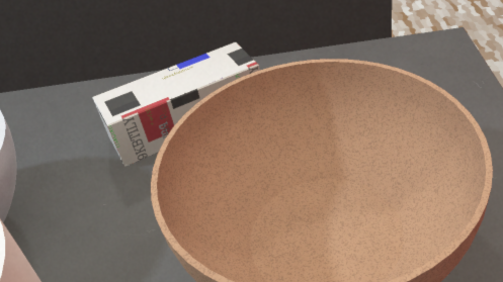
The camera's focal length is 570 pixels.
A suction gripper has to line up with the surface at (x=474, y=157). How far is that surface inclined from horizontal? 82°
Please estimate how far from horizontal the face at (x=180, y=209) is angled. 67°
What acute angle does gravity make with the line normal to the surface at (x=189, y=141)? 82°
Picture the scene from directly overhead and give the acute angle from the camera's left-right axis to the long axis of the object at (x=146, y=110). 27°
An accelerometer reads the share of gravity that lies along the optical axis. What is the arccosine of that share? 49°
